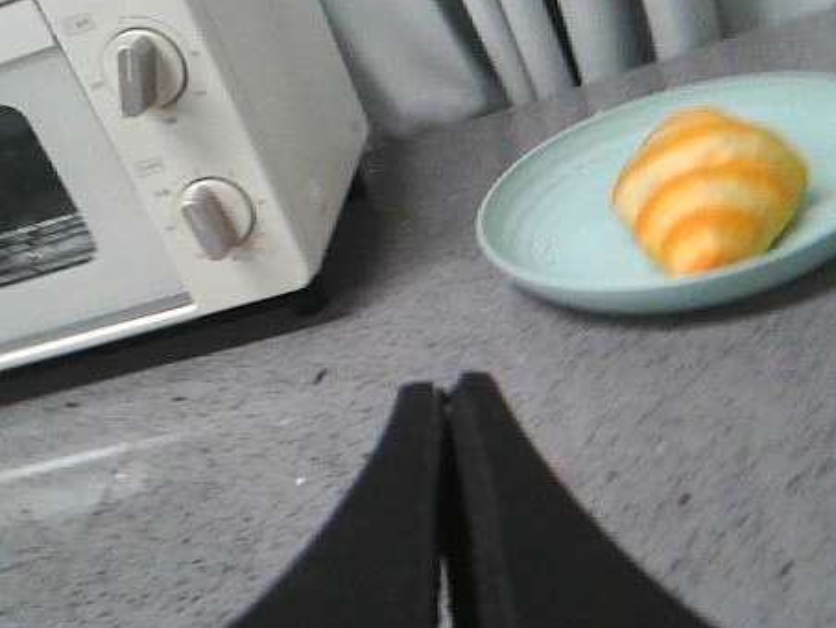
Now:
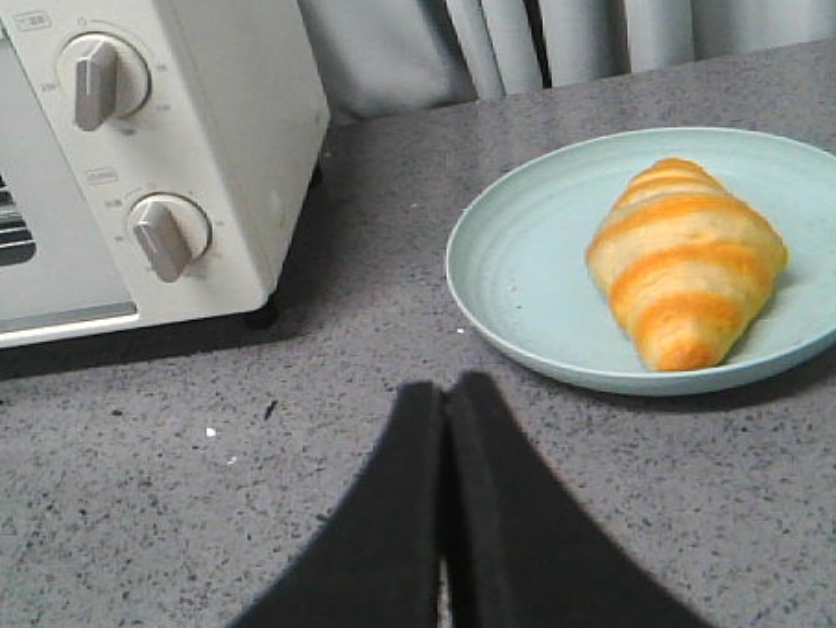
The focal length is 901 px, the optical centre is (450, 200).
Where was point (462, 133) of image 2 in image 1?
[497, 135]
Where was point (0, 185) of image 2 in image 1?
[61, 188]
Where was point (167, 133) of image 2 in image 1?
[205, 118]
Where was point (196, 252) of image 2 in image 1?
[241, 231]
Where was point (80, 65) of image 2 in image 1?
[120, 54]
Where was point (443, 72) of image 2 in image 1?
[477, 89]
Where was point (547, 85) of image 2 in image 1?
[577, 84]
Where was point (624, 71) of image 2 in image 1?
[652, 60]
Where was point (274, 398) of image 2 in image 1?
[323, 367]
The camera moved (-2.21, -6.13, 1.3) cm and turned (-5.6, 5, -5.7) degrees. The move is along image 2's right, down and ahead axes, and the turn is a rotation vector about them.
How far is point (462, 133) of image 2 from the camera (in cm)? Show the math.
In image 1: (497, 135)
Lens distortion: small
With the camera's turn undone = (497, 135) rotated by (5.6, -5, 5.7) degrees = (429, 47)
Disparity in y = 47 - 133 = -86 px
Pixels from centre = 47 - 200 = -153 px
Depth = (focal length * move down - pixels from centre * move ahead) / disparity = (901 * (-6.13) - (-153) * 1.3) / (-86) = (-5523.13 - (-198.9)) / (-86) = -5324.23 / (-86) = 61.9 cm
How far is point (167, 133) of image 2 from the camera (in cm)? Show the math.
In image 1: (205, 118)
Lens distortion: small
With the camera's turn undone = (205, 118) rotated by (5.6, -5, 5.7) degrees = (128, -5)
Disparity in y = -5 - 133 = -138 px
Pixels from centre = -5 - 200 = -205 px
Depth = (focal length * move down - pixels from centre * move ahead) / disparity = (901 * (-6.13) - (-205) * 1.3) / (-138) = (-5523.13 - (-266.5)) / (-138) = -5256.63 / (-138) = 38.1 cm
